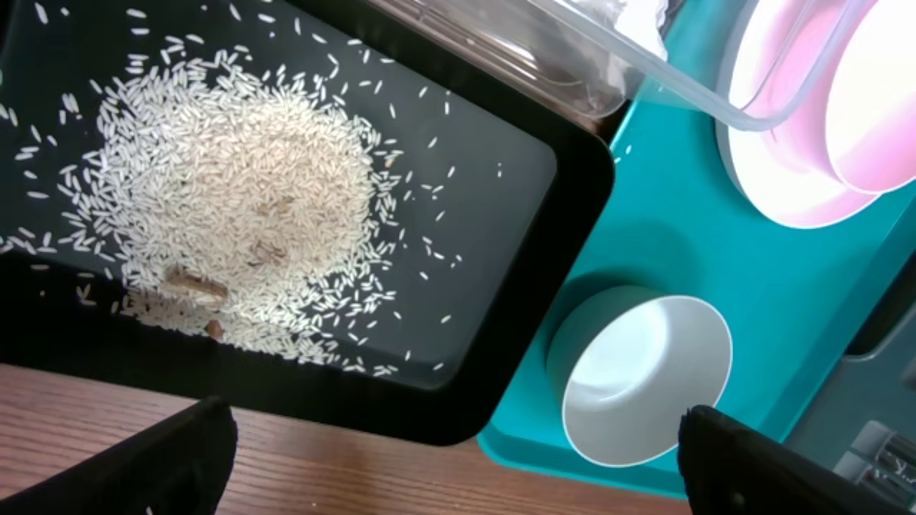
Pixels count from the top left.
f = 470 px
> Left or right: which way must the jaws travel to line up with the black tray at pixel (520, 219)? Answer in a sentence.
Relative to my fingers, the black tray at pixel (520, 219) is on my right.
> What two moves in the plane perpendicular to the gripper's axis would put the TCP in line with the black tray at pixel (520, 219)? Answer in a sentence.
The in-plane displacement from the gripper axis to the black tray at pixel (520, 219) amounts to 3.6 cm to the right and 2.7 cm down.
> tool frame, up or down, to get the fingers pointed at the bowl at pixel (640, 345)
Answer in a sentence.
To aim directly at the bowl at pixel (640, 345), the end effector must shift, in its own frame, down.
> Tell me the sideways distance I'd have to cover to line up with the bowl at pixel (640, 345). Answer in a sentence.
Measured sideways from the fingers, the position of the bowl at pixel (640, 345) is 12.7 cm to the right.
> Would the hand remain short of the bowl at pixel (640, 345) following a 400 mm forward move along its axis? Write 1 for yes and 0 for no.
0
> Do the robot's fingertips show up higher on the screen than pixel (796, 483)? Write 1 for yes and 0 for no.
1.
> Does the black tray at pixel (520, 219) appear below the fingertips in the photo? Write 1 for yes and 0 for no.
0.
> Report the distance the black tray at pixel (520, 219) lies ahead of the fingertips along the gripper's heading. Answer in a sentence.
Along where the gripper points, the separation between its tips and the black tray at pixel (520, 219) is 18.4 cm.
